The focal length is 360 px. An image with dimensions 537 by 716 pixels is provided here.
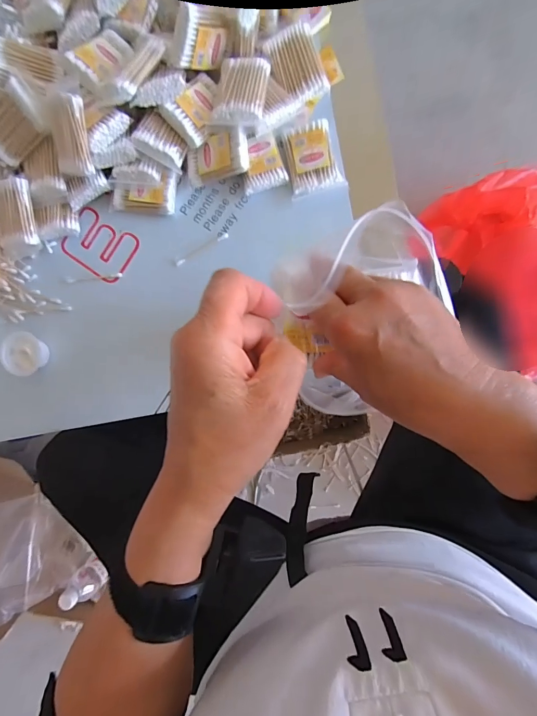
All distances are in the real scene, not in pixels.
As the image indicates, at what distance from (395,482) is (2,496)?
112.8 cm

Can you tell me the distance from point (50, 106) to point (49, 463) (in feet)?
1.349

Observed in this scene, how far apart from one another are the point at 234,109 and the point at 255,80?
0.046m

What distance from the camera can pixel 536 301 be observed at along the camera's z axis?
67.1cm

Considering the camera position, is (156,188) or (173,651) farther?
(156,188)

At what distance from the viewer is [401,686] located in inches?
6.06

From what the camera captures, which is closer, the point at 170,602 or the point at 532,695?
the point at 532,695

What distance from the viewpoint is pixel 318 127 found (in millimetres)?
423

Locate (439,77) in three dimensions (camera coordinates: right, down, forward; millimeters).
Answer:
(415, -679, 878)

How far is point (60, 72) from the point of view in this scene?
42.9 centimetres

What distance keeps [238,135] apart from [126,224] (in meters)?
0.176

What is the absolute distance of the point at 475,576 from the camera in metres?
0.303

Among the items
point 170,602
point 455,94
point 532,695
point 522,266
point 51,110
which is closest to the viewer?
point 532,695

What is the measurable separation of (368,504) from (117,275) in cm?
41.8

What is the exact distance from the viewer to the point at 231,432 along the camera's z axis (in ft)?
0.549

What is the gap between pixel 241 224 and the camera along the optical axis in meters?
0.451

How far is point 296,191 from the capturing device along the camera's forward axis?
43.4 cm

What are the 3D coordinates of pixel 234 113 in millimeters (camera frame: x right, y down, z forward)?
(-37, -268, 398)

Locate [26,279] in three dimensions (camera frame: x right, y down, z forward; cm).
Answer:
(-31.0, -10.1, 46.5)

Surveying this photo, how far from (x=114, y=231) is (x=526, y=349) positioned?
0.742m

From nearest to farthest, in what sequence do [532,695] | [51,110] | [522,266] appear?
1. [532,695]
2. [51,110]
3. [522,266]

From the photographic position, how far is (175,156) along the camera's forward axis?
1.383 ft

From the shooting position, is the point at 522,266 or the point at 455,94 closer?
the point at 522,266
